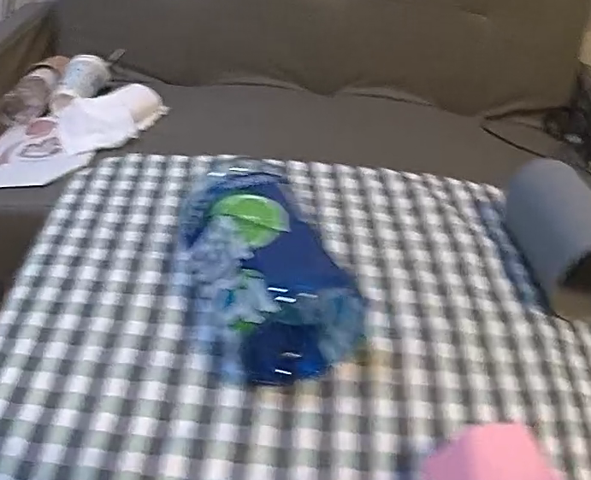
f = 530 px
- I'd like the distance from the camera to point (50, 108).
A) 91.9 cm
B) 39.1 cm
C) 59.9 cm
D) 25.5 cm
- A
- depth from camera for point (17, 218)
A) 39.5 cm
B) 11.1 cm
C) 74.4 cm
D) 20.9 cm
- C
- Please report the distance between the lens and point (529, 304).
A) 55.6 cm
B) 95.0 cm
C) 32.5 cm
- C
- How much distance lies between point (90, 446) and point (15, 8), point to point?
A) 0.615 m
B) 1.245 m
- B
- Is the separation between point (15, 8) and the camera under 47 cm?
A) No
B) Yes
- A
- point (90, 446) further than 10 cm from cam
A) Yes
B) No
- A
